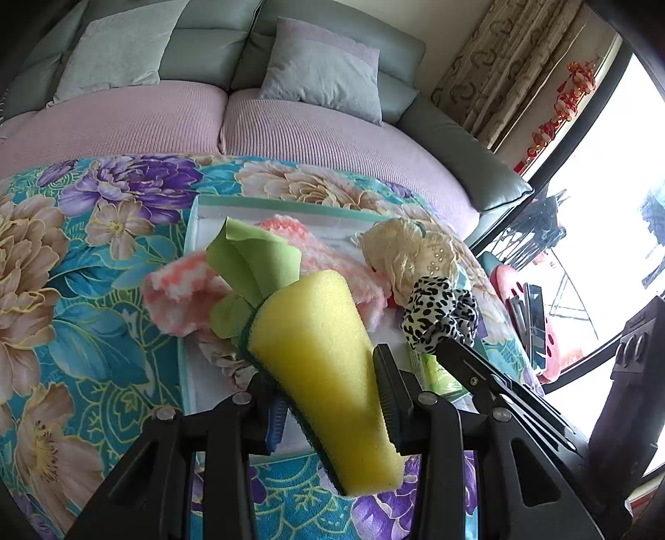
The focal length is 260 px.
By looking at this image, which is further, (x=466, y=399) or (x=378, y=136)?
(x=378, y=136)

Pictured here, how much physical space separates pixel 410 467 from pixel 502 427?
164 mm

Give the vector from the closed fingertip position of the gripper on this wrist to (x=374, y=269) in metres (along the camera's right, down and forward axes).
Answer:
(0.044, -0.051, 0.128)

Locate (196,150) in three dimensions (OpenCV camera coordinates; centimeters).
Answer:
(-23.1, -23.3, 34.9)

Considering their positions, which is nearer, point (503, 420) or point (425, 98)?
point (503, 420)

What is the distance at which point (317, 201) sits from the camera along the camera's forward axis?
0.332 metres

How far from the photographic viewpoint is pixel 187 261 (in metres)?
0.146

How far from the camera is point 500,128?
0.807 m

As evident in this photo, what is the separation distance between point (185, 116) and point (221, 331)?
0.482 m

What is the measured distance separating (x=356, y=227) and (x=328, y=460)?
27.3 centimetres

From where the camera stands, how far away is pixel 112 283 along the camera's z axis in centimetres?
16.1

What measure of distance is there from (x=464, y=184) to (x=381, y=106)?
0.484 metres

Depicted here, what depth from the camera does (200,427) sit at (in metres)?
0.067

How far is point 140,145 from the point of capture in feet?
0.900

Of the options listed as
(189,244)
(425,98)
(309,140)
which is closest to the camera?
(189,244)

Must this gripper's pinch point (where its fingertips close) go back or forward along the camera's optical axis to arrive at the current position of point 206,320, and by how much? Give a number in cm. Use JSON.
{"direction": "forward", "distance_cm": 2.2}

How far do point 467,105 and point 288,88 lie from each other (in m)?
1.129

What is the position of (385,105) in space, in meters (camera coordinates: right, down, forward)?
(0.230, -0.762, 0.864)

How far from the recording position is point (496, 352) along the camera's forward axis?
289 mm

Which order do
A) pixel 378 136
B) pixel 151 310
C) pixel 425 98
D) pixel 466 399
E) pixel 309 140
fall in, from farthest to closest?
pixel 425 98 > pixel 378 136 > pixel 309 140 > pixel 466 399 > pixel 151 310

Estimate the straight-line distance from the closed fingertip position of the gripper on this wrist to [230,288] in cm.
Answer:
8.0

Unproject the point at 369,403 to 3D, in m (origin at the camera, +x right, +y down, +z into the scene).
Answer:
(0.015, 0.045, 0.091)

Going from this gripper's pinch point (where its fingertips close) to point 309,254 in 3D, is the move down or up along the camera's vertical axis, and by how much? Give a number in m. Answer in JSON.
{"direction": "up", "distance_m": 0.061}

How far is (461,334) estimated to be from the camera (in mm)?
168

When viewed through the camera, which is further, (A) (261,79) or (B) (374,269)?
(A) (261,79)

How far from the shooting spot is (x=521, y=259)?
4.216 ft

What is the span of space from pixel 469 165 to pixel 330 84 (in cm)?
55.4
